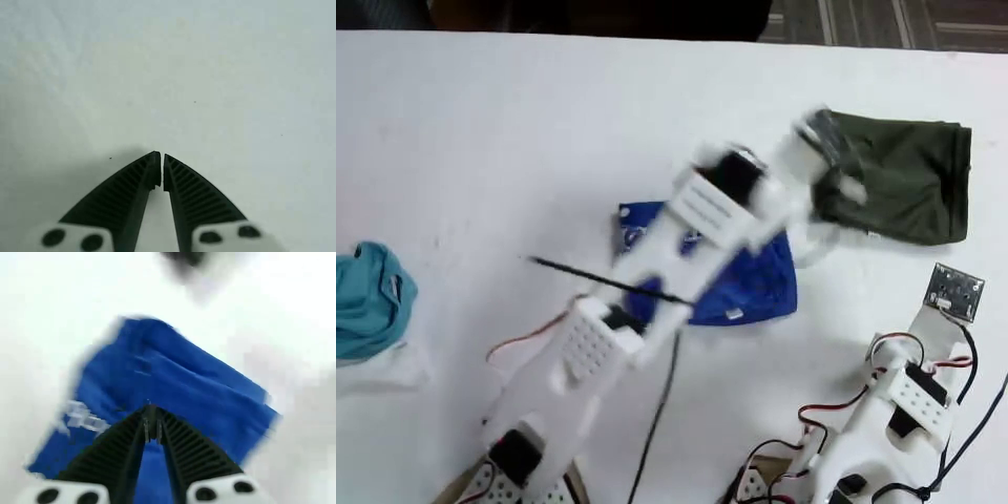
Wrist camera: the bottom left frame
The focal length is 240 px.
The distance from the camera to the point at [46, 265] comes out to 0.206 m.
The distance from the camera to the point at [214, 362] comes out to 0.193 m.
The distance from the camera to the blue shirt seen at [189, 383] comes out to 0.195 m.
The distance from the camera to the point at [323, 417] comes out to 0.203 m.
